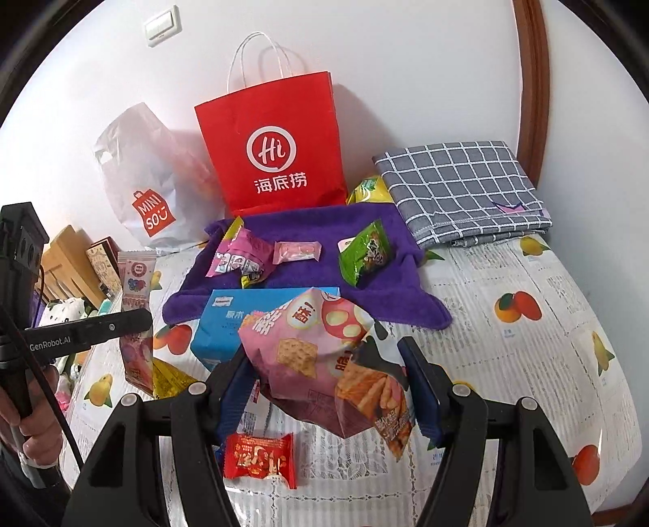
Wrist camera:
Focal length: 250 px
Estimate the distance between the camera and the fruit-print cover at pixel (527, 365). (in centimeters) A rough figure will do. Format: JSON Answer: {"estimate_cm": 21}
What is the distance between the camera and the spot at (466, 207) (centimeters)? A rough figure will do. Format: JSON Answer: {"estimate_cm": 38}
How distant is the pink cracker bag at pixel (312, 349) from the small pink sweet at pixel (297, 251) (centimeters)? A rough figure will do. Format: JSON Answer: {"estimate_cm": 30}
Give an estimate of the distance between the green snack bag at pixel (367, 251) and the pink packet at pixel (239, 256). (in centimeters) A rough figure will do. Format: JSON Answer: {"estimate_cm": 17}
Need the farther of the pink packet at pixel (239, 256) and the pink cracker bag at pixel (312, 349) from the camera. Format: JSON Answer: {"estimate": "pink packet"}
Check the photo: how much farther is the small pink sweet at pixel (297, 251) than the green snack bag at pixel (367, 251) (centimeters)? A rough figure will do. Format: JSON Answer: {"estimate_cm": 6}
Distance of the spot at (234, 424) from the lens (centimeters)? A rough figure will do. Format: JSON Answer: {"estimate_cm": 7}
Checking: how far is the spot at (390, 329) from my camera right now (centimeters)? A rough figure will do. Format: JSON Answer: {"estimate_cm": 28}
